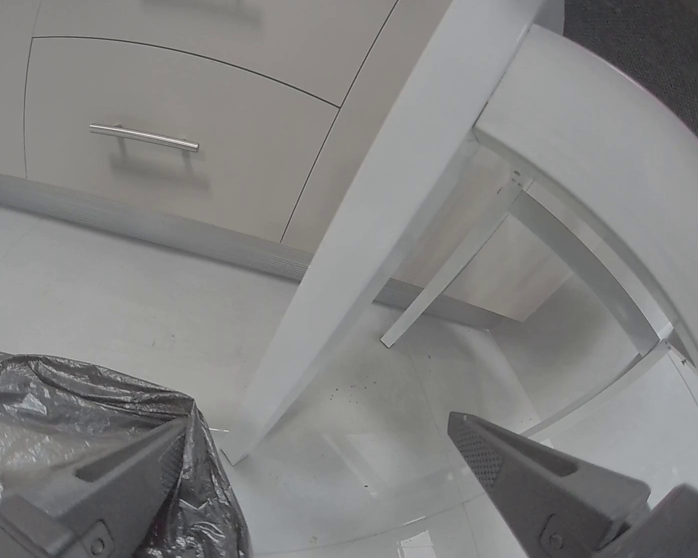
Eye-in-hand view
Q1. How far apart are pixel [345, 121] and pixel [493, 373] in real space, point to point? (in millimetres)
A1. 736 mm

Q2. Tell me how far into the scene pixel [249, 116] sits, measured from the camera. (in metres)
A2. 0.280 m

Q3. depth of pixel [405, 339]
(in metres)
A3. 0.587 m

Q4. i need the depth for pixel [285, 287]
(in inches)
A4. 20.3 in

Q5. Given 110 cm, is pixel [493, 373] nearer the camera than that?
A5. Yes

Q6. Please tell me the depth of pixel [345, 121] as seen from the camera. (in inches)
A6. 12.3 in

